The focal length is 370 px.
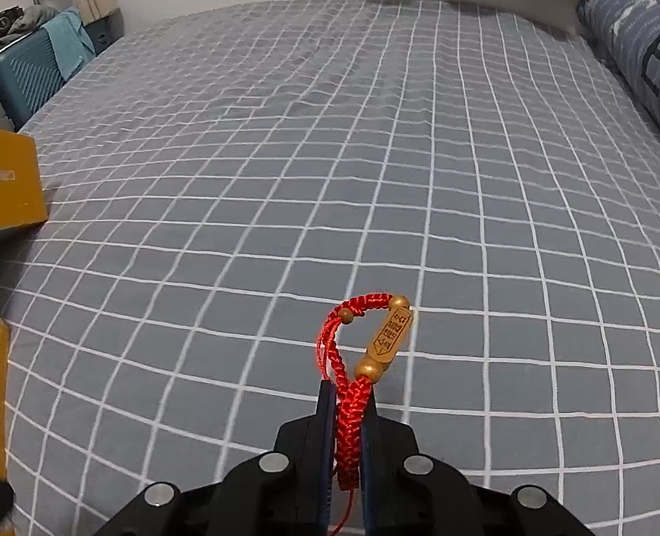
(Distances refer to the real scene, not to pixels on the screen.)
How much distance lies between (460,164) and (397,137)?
8.5cm

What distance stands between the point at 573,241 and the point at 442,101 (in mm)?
307

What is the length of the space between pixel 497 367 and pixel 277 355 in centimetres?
14.2

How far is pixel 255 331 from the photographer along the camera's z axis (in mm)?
241

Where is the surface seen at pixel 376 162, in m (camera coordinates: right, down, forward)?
(0.048, -0.112, 0.376)

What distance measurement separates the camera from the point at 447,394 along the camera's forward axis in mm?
201

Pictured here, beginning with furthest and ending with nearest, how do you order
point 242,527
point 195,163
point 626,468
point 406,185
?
point 195,163
point 406,185
point 626,468
point 242,527

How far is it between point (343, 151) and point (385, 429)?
0.351 m

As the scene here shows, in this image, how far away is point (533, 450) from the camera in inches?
6.72

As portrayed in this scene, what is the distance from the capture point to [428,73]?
0.556 m

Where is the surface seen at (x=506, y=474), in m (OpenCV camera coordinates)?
(0.099, 0.114, 0.164)

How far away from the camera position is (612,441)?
0.164 meters

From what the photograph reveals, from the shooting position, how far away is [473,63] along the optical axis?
58.8 cm

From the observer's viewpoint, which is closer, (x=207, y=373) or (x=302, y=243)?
(x=207, y=373)

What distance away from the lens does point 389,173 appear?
1.188 feet

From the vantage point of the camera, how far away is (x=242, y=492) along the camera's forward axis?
6.2 centimetres

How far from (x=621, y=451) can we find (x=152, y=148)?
0.598 meters

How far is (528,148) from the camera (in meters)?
0.399

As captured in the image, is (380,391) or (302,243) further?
(302,243)

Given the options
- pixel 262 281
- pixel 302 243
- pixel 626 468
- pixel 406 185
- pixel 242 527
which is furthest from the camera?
pixel 406 185

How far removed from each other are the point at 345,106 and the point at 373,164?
159 mm

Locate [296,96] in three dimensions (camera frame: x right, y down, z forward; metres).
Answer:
(-0.053, -0.259, 0.509)

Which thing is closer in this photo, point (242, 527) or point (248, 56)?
point (242, 527)
